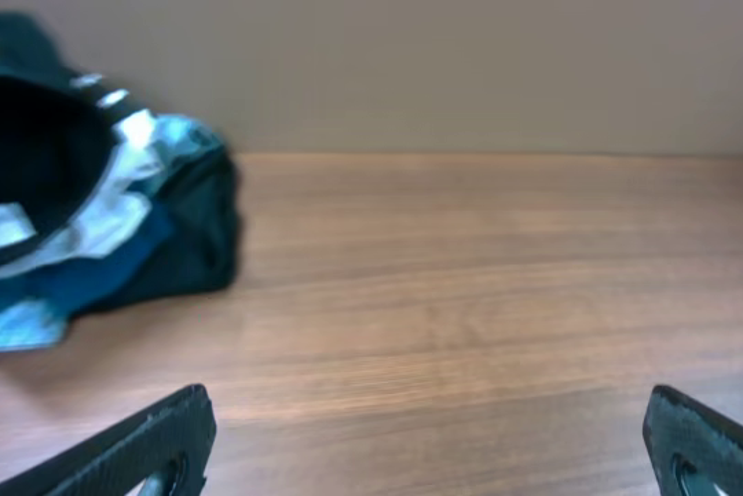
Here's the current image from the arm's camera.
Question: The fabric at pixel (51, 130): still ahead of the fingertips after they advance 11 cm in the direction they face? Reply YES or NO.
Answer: YES

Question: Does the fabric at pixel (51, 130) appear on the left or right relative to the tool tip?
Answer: left

